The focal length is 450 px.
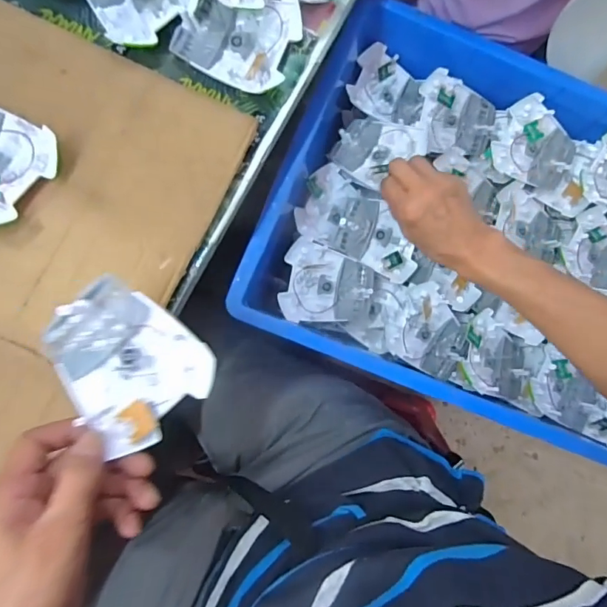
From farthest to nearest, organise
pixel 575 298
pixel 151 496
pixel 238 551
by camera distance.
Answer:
pixel 238 551, pixel 575 298, pixel 151 496

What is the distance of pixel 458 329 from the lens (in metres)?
0.562

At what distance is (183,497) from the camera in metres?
0.606

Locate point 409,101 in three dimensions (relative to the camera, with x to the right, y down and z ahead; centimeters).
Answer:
(14.3, -27.0, 57.6)

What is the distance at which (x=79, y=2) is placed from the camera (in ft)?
1.431

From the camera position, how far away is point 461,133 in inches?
22.47

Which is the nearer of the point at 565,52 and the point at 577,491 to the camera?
the point at 565,52

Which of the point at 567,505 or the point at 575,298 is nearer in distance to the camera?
the point at 575,298

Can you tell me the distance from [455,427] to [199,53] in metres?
1.019

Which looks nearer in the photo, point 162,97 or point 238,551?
point 162,97

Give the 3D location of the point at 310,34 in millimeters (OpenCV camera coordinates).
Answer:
(9, -264, 428)

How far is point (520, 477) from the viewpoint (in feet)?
3.627

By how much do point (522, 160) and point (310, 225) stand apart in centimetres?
28.8

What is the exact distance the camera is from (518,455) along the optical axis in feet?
3.637

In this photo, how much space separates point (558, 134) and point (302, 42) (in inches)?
13.81

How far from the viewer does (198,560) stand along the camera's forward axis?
0.514 meters

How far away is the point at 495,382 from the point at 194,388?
385mm

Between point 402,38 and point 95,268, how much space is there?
1.458 ft

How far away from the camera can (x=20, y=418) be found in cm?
42.1

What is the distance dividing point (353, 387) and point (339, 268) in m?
0.154

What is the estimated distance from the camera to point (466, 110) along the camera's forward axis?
0.564 m

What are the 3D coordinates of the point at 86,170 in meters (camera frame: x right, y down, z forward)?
(-0.189, -0.120, 0.423)

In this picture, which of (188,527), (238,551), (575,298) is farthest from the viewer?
(188,527)
